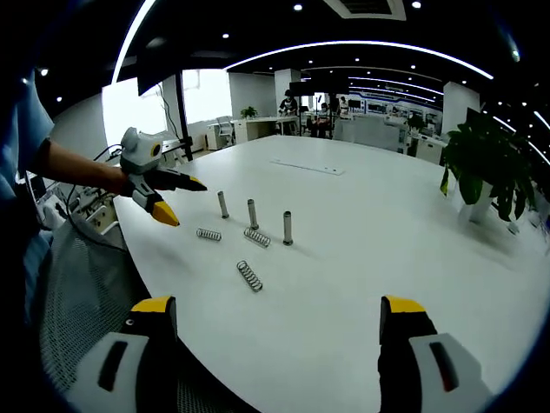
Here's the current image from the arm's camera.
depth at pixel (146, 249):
0.29m
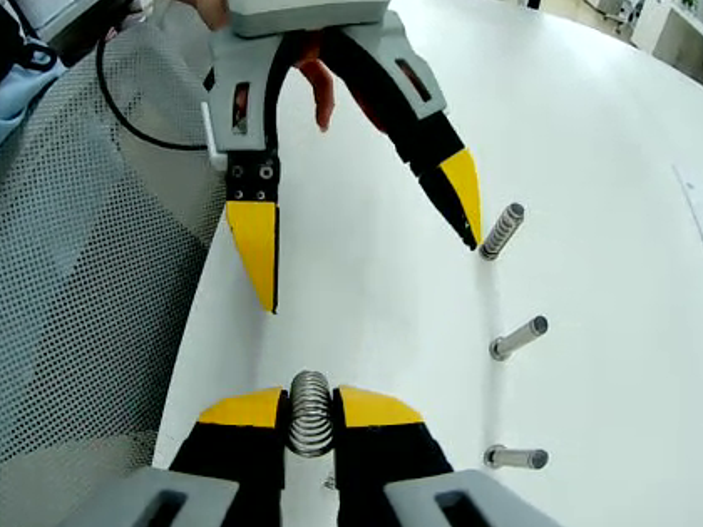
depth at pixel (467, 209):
0.16m
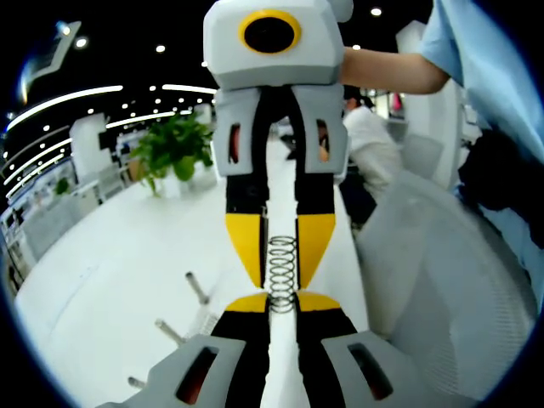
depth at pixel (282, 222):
0.39m
